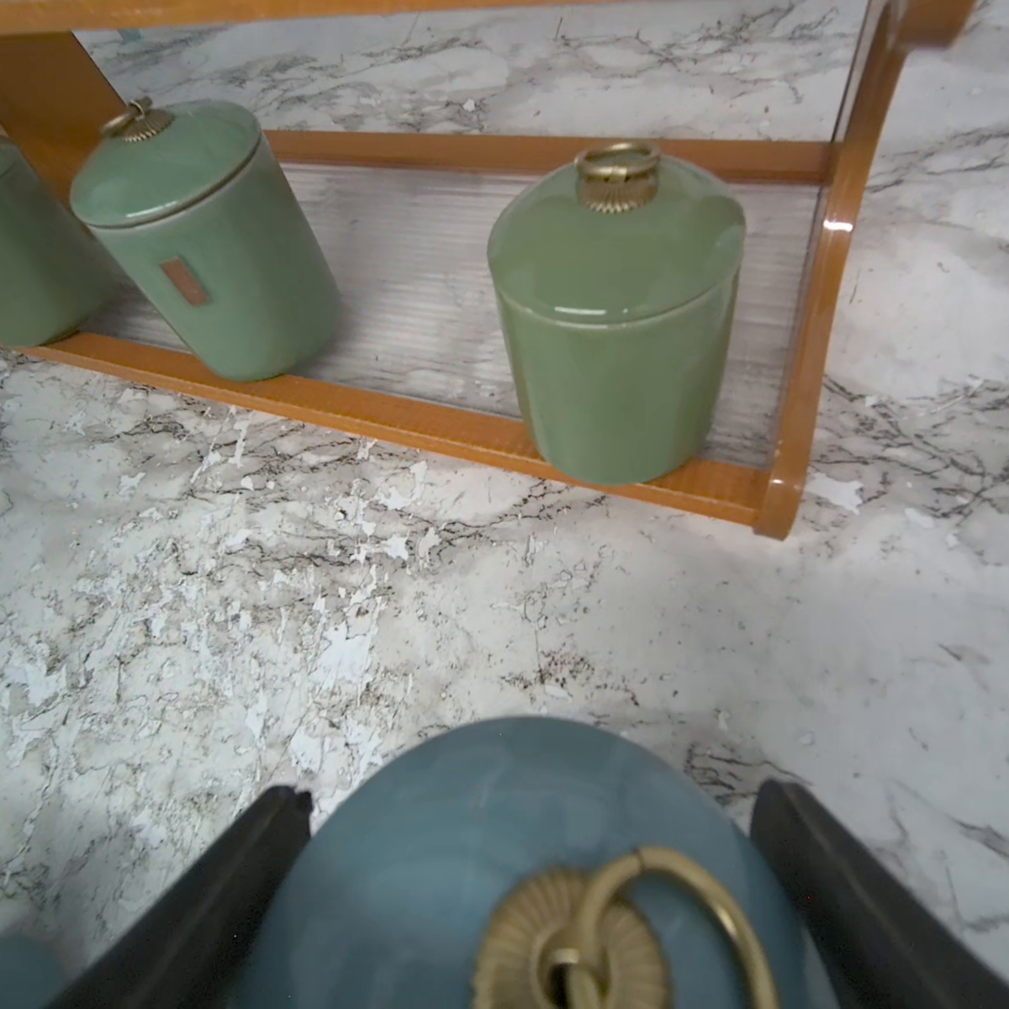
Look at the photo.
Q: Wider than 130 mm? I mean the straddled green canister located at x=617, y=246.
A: No.
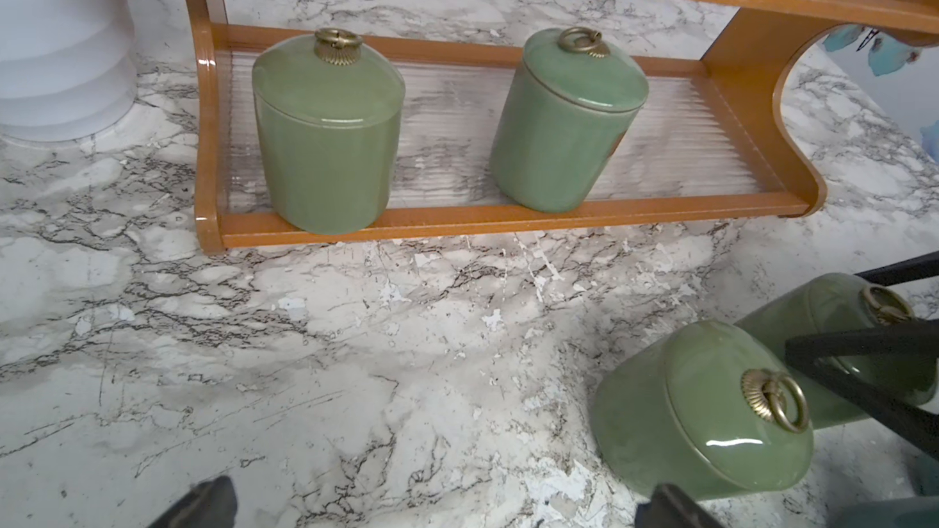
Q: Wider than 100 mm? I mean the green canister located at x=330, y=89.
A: No.
